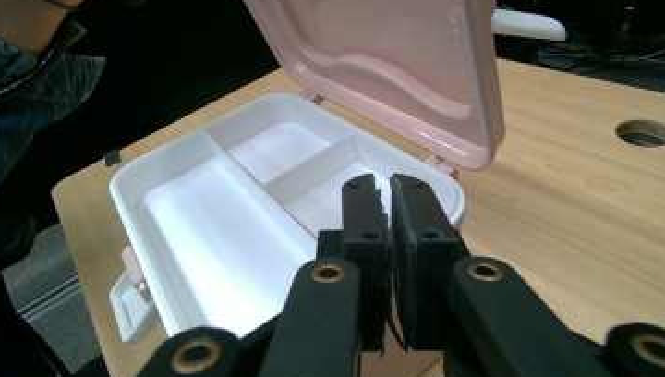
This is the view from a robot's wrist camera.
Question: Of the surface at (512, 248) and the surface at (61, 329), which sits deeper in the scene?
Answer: Ranking the surface at (512, 248) and the surface at (61, 329) by depth, the farther comes out as the surface at (61, 329).

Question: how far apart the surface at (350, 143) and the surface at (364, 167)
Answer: As the crow flies, the surface at (350, 143) to the surface at (364, 167) is 19 millimeters.

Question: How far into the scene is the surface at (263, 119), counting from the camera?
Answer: From where the picture was taken, the surface at (263, 119) is about 347 millimeters away.

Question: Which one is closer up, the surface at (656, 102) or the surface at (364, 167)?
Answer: Of the surface at (656, 102) and the surface at (364, 167), the lower depth value goes to the surface at (364, 167).

